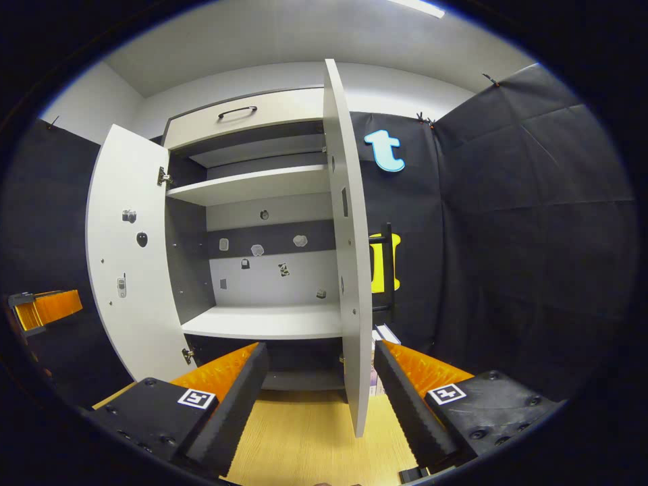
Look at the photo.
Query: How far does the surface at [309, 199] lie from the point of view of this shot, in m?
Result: 0.807 m
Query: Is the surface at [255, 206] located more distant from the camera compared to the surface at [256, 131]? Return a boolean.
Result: true
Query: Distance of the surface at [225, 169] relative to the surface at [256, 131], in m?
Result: 0.319 m
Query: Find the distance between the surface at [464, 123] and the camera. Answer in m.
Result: 0.706 m
